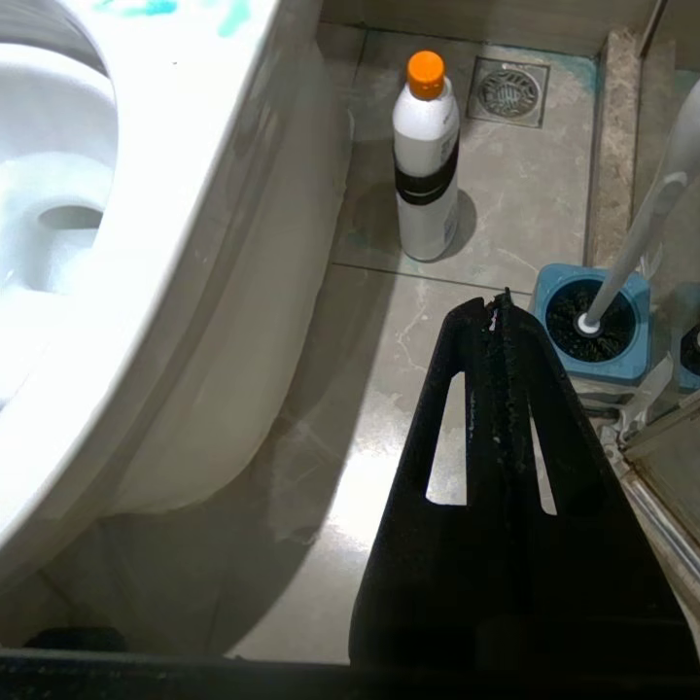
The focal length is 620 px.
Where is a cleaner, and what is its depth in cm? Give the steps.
Position in the image: (427, 157)
Endpoints: (393, 156), (458, 156)
Size in pixels = 458 − 393 = 65 px
True size ≈ 6.3 cm
Depth = focal length × true size / size in pixels = 620 × 6.3 / 65 = 60.1 cm
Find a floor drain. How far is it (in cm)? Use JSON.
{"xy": [509, 91], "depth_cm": 84.2}
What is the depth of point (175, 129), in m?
0.332
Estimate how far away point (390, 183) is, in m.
0.783
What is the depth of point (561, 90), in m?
0.845
